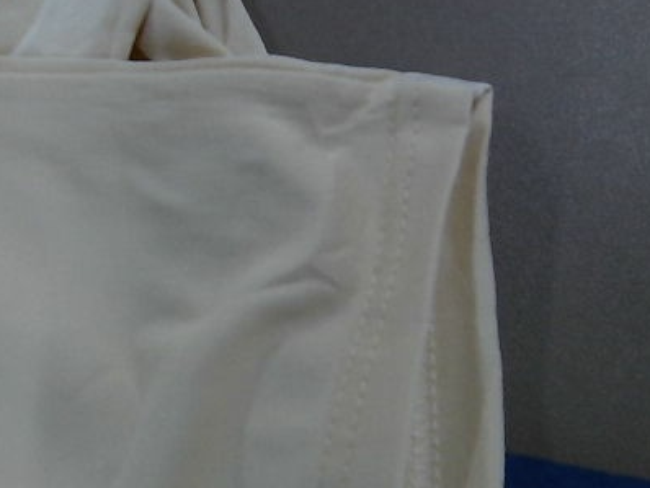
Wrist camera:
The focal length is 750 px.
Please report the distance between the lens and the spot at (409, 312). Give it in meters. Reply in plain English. The distance between the lens and the spot at (409, 312) is 0.166 meters.
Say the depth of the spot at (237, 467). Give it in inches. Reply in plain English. The spot at (237, 467) lies at roughly 6.6 inches from the camera.
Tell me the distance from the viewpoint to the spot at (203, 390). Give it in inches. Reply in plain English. The spot at (203, 390) has a depth from the camera of 6.6 inches.
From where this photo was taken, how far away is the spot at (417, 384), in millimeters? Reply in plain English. The camera is separated from the spot at (417, 384) by 162 millimeters.
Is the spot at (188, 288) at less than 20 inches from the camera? Yes
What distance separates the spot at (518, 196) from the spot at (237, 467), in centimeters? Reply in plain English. Measured in 3D, the distance from the spot at (518, 196) to the spot at (237, 467) is 9.1 centimeters.
